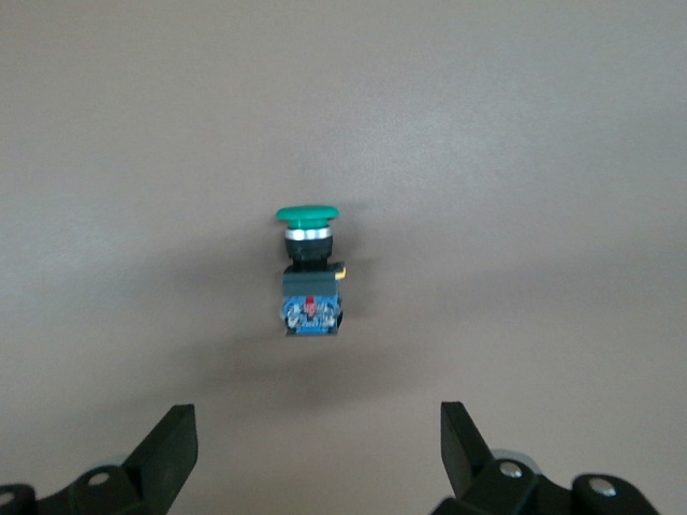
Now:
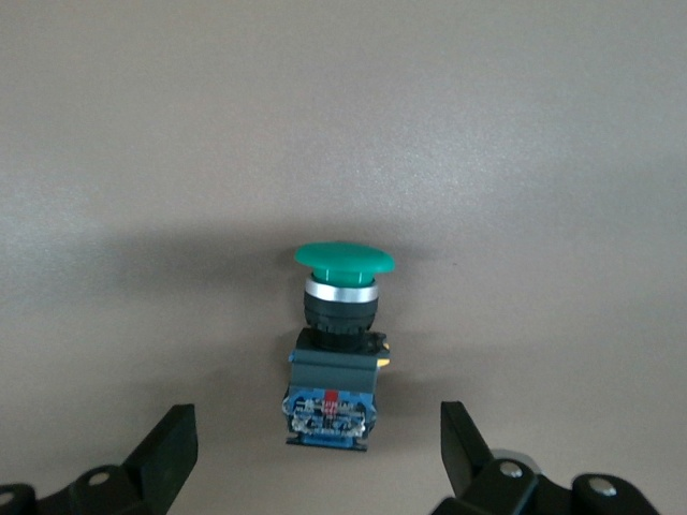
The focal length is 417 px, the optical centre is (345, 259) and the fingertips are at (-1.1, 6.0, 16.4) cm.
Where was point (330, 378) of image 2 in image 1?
[308, 289]
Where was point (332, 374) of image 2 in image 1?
[309, 287]
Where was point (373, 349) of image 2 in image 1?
[333, 268]
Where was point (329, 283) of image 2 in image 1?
[299, 228]
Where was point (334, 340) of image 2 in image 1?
[307, 264]
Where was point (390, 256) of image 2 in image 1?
[336, 208]
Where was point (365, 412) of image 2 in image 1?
[333, 308]
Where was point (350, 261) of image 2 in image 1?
[311, 212]
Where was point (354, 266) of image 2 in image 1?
[314, 215]
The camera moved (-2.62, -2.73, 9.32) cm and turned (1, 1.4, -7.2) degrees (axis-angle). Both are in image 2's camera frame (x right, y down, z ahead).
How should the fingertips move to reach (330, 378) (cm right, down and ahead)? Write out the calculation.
Same point in image 1: (308, 289)
Lens distortion: small
With the camera's turn undone = (308, 289) rotated by (-1, -1.4, 7.2) degrees = (294, 291)
Disparity in y = 291 - 378 = -87 px
Pixels from centre = 291 - 259 = 32 px
Depth = (focal length * move down - pixels from centre * move ahead) / disparity = (417 * (-2.73) - 32 * 9.32) / (-87) = (-1138.41 - 298.24) / (-87) = -1436.65 / (-87) = 16.5 cm
Right of the camera = (x - centre x) * depth / focal length = (330 - 345) * 16.5 / 417 = -0.6 cm
Down from the camera = (y - centre y) * depth / focal length = (378 - 259) * 16.5 / 417 = 4.7 cm
From the fingertips = (right, down, depth) - fingertips = (-0.6, 4.7, 16.5) - (-1.1, 6.0, 16.4) = (0.5, -1.3, 0.1) cm
If I closed now, would that point be between the fingertips? maybe
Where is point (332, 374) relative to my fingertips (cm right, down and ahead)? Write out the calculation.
Same point in image 1: (309, 287)
Lens distortion: small
With the camera's turn undone = (309, 287) rotated by (-1, -1.4, 7.2) degrees = (295, 289)
Disparity in y = 289 - 374 = -85 px
Pixels from centre = 289 - 259 = 30 px
Depth = (focal length * move down - pixels from centre * move ahead) / disparity = (417 * (-2.73) - 30 * 9.32) / (-85) = (-1138.41 - 279.6) / (-85) = -1418.01 / (-85) = 16.7 cm
Right of the camera = (x - centre x) * depth / focal length = (332 - 345) * 16.7 / 417 = -0.5 cm
Down from the camera = (y - centre y) * depth / focal length = (374 - 259) * 16.7 / 417 = 4.6 cm
From the fingertips = (right, down, depth) - fingertips = (-0.5, 4.6, 16.7) - (-1.1, 6.0, 16.4) = (0.6, -1.4, 0.3) cm
If I closed now, would that point be between the fingertips? maybe
